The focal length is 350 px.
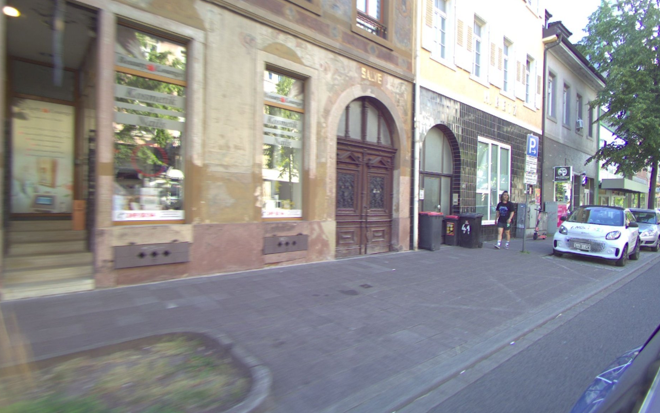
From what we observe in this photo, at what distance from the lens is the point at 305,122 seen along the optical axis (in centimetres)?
743

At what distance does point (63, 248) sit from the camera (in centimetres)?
540

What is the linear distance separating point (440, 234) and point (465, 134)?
10.8 feet

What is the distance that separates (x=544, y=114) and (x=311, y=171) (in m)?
14.1

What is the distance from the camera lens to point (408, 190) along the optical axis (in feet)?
31.6

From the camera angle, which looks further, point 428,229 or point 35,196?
point 428,229

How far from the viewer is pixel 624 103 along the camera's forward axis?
16.4 meters

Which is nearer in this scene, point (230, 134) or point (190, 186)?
point (190, 186)

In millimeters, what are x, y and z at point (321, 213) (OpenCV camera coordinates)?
(-179, 158, 7600)

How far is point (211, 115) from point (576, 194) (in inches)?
826

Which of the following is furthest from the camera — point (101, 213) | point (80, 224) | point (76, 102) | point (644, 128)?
point (644, 128)

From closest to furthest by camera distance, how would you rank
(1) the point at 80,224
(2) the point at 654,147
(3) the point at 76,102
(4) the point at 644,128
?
1. (1) the point at 80,224
2. (3) the point at 76,102
3. (4) the point at 644,128
4. (2) the point at 654,147

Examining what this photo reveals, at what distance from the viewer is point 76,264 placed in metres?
5.09

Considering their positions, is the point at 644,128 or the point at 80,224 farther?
the point at 644,128

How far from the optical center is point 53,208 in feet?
23.0

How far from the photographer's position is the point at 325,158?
7643 mm

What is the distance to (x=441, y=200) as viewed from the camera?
36.9ft

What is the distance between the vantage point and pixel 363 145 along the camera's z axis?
864 centimetres

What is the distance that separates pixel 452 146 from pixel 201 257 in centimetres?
879

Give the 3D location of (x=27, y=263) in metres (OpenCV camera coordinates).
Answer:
(-4.24, 0.77, 4.89)

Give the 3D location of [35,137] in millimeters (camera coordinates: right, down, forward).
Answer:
(-5794, -1305, 6838)

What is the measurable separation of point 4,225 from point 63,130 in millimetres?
3344

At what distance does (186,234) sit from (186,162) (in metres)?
1.15
